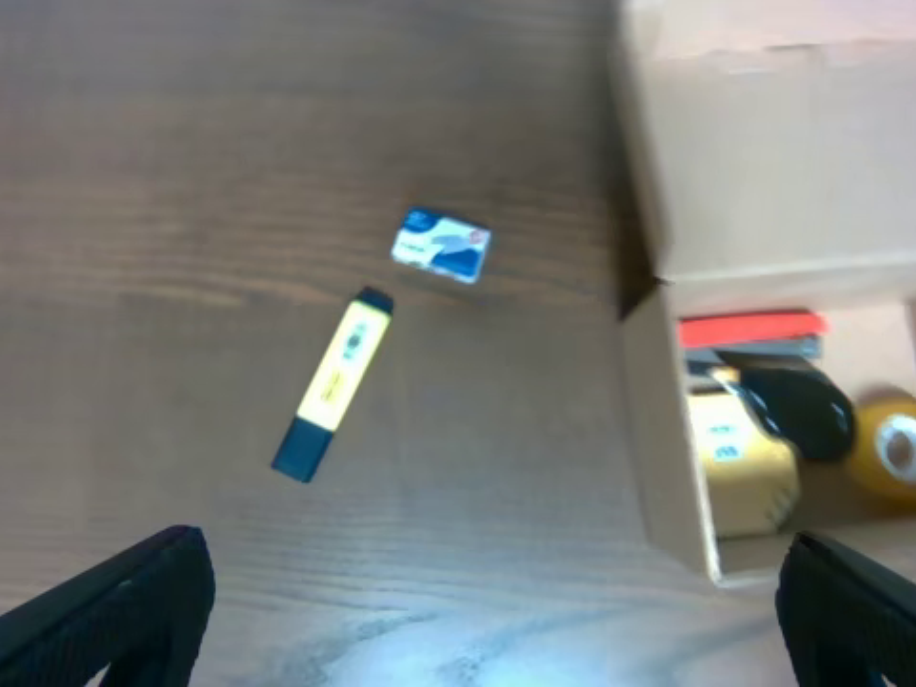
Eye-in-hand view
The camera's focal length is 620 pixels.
The sideways correction needed to align the end effector with the yellow roll @ (901, 458) is 242 millimeters to the right.
